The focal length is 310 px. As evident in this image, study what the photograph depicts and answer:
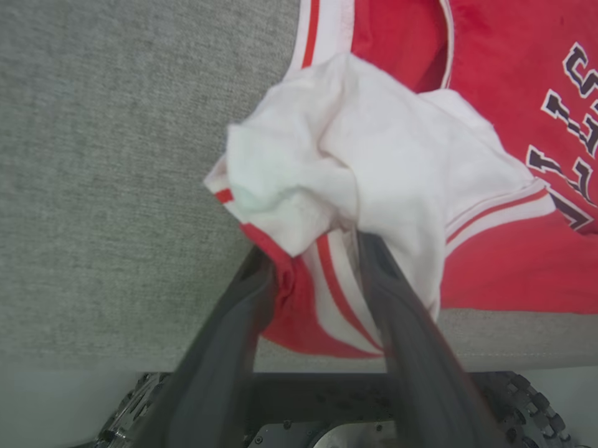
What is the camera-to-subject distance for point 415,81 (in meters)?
0.130

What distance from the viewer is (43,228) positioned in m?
0.111

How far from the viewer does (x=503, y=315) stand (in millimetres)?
177

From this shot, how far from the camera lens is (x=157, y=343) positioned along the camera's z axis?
128 millimetres

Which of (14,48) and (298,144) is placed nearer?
(298,144)

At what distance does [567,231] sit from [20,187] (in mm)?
231

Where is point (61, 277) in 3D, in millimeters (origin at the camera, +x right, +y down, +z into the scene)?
(-84, 19, 115)

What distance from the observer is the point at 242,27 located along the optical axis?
0.388ft

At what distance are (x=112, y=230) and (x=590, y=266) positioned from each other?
0.819 feet

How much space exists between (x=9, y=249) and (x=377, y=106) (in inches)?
5.14

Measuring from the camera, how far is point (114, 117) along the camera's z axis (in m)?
0.111

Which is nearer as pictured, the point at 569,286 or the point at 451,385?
the point at 451,385

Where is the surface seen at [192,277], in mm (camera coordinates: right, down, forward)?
(-42, 21, 126)

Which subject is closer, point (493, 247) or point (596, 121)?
point (493, 247)

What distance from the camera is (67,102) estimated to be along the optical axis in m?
0.107

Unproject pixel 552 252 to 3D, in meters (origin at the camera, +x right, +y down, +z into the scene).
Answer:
(0.133, 0.015, 0.144)

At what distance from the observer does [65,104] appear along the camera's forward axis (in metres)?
0.107

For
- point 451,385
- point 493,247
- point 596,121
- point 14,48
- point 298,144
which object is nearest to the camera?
point 451,385

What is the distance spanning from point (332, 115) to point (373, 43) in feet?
0.200

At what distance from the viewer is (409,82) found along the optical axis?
13.0 centimetres

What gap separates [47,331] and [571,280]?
0.263 m

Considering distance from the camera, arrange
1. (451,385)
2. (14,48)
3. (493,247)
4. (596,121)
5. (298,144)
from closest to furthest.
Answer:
(451,385) → (298,144) → (14,48) → (493,247) → (596,121)
